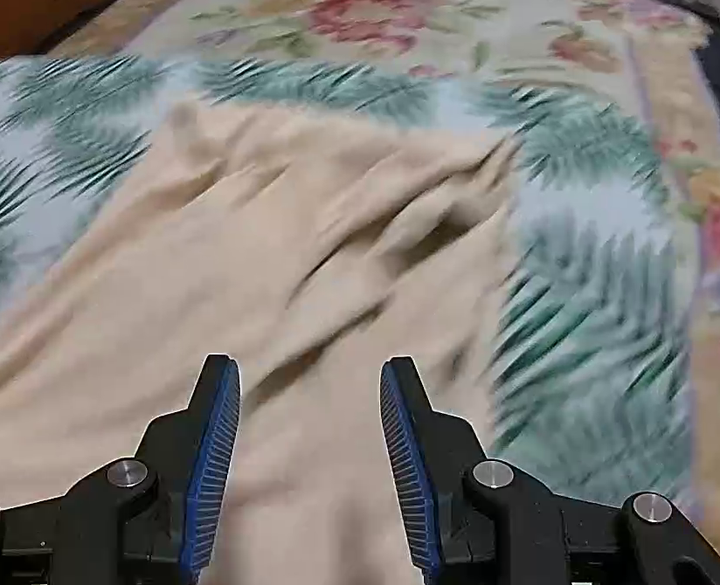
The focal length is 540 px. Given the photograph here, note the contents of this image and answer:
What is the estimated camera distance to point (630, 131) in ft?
0.985

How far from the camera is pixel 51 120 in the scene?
346 millimetres

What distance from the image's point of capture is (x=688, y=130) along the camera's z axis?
72.2cm

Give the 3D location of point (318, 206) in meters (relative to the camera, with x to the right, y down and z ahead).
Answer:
(-0.020, -0.041, 0.258)

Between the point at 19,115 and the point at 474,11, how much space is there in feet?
2.932

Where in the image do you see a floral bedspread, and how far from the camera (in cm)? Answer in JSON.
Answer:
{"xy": [384, 8], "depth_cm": 98.1}

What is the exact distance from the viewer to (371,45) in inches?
34.68

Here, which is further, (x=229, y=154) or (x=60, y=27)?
(x=60, y=27)

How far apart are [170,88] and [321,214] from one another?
0.189m

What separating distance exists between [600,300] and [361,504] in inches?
5.42

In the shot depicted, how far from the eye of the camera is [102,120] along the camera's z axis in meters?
0.338

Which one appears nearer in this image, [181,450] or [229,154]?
[181,450]

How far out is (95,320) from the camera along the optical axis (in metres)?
0.236

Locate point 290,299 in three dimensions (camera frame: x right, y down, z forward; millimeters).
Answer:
(-30, 3, 232)

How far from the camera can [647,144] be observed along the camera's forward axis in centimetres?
29.3

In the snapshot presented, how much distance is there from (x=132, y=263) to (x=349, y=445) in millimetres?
142

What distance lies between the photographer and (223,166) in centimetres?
27.8

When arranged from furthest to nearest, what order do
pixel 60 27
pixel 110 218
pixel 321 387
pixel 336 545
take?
pixel 60 27, pixel 110 218, pixel 321 387, pixel 336 545
